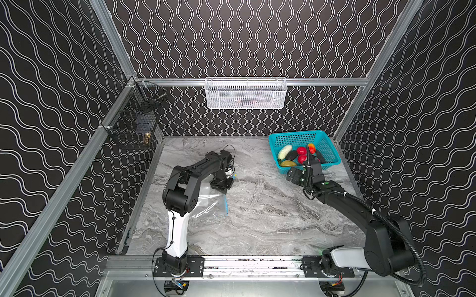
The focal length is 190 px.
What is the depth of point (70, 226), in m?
0.592
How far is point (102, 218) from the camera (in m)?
0.742
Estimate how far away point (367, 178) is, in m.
0.974
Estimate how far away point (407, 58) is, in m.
0.736
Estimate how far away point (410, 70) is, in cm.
72.1
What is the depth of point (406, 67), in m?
0.748
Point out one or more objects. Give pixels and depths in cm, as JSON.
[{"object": "dark toy eggplant", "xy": [291, 156], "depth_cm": 108.2}]
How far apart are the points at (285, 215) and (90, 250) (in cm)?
81.1
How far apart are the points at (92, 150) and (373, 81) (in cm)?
127.3
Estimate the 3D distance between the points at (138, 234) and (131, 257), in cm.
9.5
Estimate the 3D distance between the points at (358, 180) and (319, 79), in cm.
60.5
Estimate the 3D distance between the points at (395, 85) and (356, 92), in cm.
22.4
